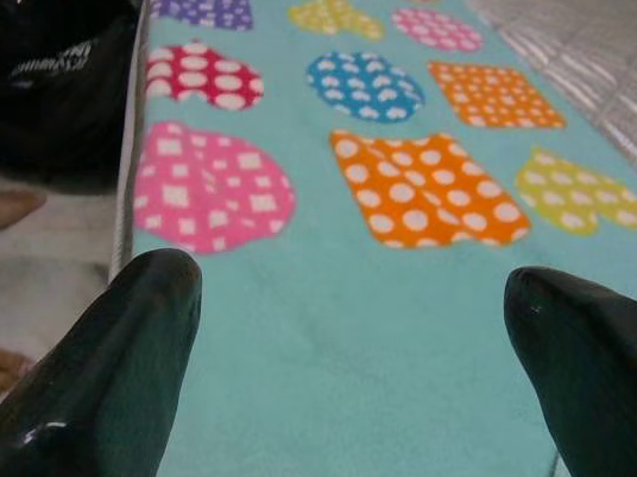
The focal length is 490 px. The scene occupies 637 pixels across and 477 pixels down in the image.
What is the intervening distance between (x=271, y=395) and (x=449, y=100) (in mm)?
404

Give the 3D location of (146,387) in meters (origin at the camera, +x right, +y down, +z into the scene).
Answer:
(-0.025, 0.022, 0.071)

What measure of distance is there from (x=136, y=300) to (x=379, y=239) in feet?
0.926

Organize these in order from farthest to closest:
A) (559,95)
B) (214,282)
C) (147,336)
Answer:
(559,95) > (214,282) > (147,336)

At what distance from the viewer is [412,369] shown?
27.2 cm

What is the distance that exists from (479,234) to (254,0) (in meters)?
0.440

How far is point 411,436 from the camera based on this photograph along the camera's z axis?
24.3cm

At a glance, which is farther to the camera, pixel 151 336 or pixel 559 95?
pixel 559 95

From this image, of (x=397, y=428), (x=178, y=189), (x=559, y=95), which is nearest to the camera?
(x=397, y=428)

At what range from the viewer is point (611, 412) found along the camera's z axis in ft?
0.213

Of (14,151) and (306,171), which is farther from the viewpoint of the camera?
(14,151)

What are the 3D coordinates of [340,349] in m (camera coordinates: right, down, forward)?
(0.013, 0.064, 0.274)

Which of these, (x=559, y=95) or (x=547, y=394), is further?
(x=559, y=95)

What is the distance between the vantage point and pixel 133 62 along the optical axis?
21.99 inches

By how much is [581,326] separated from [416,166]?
36.7 centimetres

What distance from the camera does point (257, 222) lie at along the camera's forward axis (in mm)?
336

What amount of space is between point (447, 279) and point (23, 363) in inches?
23.64

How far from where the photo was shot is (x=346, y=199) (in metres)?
0.372

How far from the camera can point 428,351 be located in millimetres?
283

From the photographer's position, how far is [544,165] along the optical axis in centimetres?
46.5

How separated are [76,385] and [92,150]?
86.8cm

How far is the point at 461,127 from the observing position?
489 mm

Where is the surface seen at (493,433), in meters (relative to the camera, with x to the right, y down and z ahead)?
(0.093, 0.104, 0.251)
